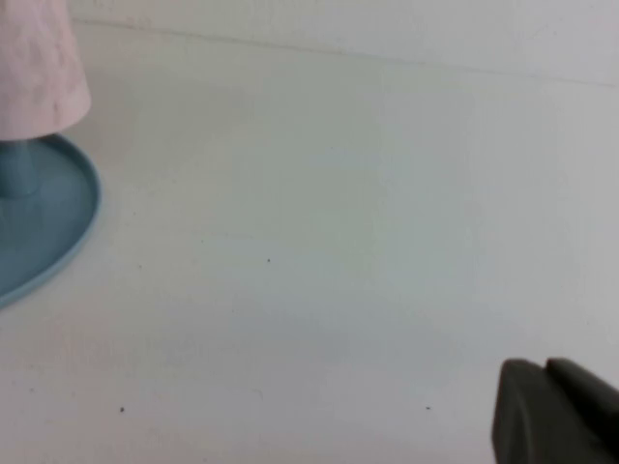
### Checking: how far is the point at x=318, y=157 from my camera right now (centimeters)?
43.5cm

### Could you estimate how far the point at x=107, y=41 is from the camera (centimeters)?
51.7cm

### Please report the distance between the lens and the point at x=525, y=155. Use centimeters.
47.8cm

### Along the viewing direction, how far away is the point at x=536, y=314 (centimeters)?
34.7cm

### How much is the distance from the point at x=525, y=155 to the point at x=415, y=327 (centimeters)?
22.6cm

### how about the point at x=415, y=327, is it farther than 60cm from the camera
no

